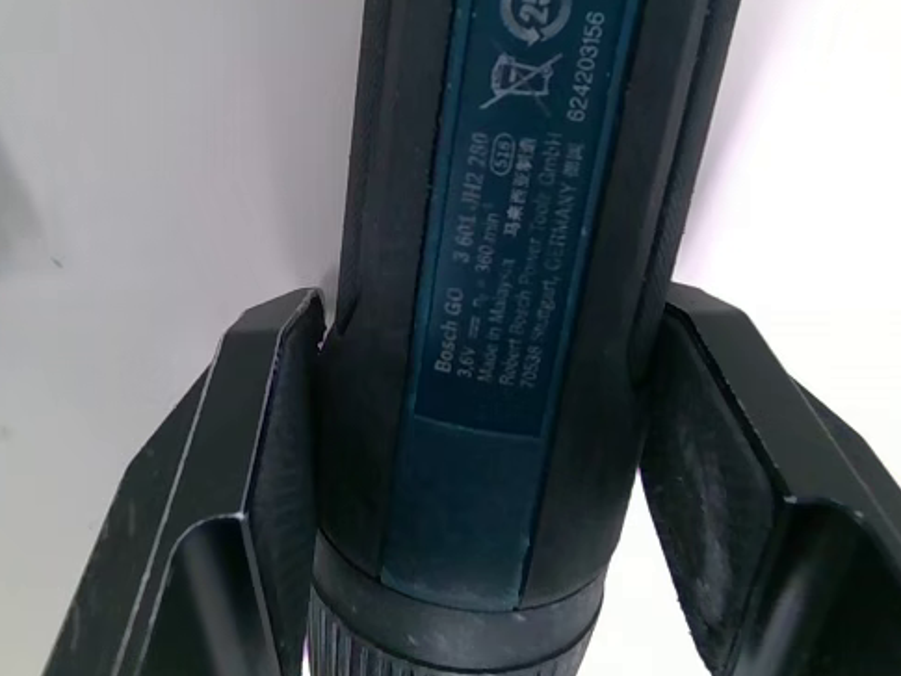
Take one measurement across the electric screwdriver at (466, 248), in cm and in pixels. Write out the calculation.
Actual size ≈ 3.4 cm
Opposite edges: (343, 233), (670, 273)
Size in the image = sqrt((670 - 343)^2 + (273 - 233)^2) = 329 px
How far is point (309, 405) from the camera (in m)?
0.082
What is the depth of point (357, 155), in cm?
7.6
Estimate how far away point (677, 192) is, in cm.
7.0
